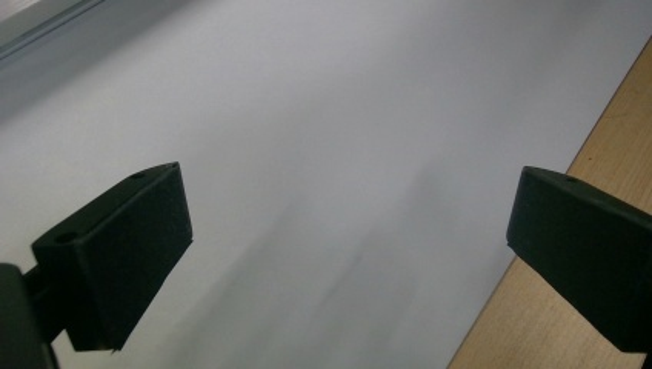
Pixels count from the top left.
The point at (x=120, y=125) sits 156 mm from the camera.
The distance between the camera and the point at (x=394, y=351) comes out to 113 mm.
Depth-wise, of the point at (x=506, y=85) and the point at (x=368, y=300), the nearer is the point at (x=368, y=300).
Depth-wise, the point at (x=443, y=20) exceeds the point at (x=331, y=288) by 63 mm.
